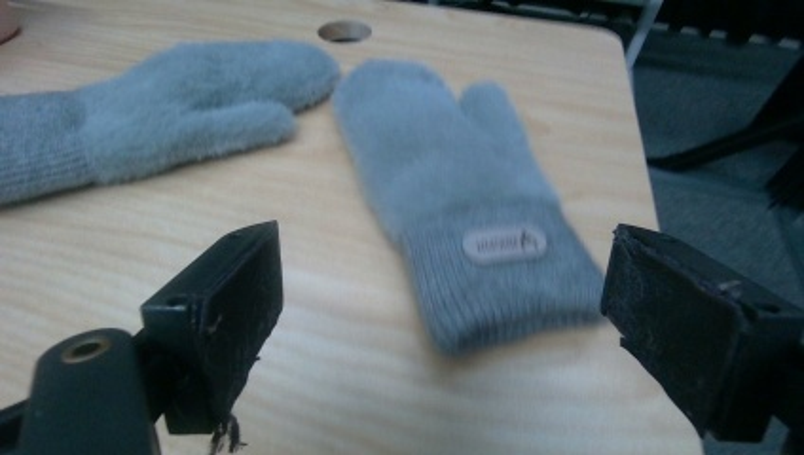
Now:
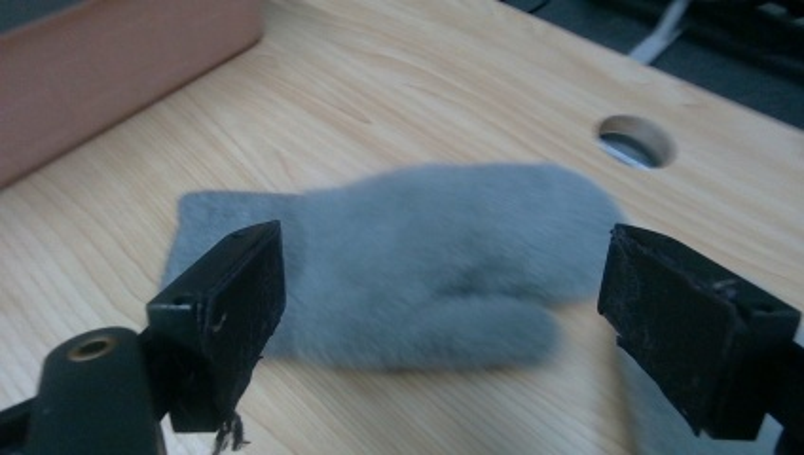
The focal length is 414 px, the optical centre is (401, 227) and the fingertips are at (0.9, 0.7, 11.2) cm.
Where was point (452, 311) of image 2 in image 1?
[206, 114]
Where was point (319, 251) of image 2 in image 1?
[97, 107]
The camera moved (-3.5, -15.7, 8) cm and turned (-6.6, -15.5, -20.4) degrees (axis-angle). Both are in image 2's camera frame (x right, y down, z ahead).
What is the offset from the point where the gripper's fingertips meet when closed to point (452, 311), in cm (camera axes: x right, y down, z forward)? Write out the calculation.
In image 1: (206, 114)
Lens distortion: small
Corrected for the turn = (206, 114) rotated by (6.6, 15.5, 20.4) degrees = (379, 31)
Shift in y = 31 - 311 = -280 px
Pixels from centre = 31 - 227 = -196 px
Depth = (focal length * move down - pixels from centre * move ahead) / shift = (414 * (-15.7) - (-196) * 8) / (-280) = (-6499.8 - (-1568)) / (-280) = -4931.8 / (-280) = 17.6 cm
Right of the camera = (x - centre x) * depth / focal length = (452 - 401) * 17.6 / 414 = 2.2 cm
Down from the camera = (y - centre y) * depth / focal length = (311 - 227) * 17.6 / 414 = 3.6 cm
From the fingertips = (right, down, depth) - fingertips = (2.2, 3.6, 17.6) - (0.9, 0.7, 11.2) = (1.3, 2.9, 6.4) cm
If I closed now, would that point be between the fingertips? no
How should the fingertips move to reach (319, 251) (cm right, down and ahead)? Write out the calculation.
In image 1: (97, 107)
Lens distortion: small
Corrected for the turn = (97, 107) rotated by (6.6, 15.5, 20.4) degrees = (292, 0)
Shift in y = 0 - 251 = -251 px
Pixels from centre = 0 - 227 = -227 px
Depth = (focal length * move down - pixels from centre * move ahead) / shift = (414 * (-15.7) - (-227) * 8) / (-251) = (-6499.8 - (-1816)) / (-251) = -4683.8 / (-251) = 18.7 cm
Right of the camera = (x - centre x) * depth / focal length = (319 - 401) * 18.7 / 414 = -3.7 cm
Down from the camera = (y - centre y) * depth / focal length = (251 - 227) * 18.7 / 414 = 1.1 cm
From the fingertips = (right, down, depth) - fingertips = (-3.7, 1.1, 18.7) - (0.9, 0.7, 11.2) = (-4.6, 0.4, 7.5) cm
If I closed now, would that point be between the fingertips? no
